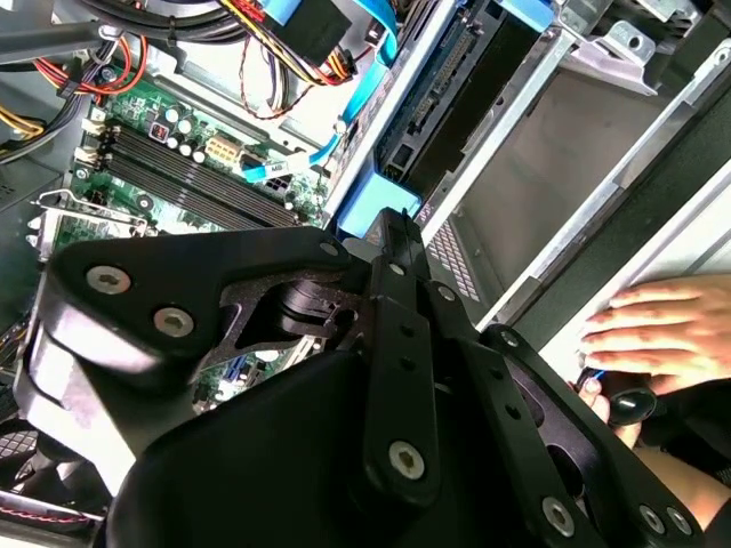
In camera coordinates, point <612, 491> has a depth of 87 mm.
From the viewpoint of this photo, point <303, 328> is 111 mm away.
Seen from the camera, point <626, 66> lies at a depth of 154 mm.
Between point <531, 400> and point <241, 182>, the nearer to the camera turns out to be point <531, 400>.
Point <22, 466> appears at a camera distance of 280 mm.
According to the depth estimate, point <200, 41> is 239 mm from the camera.
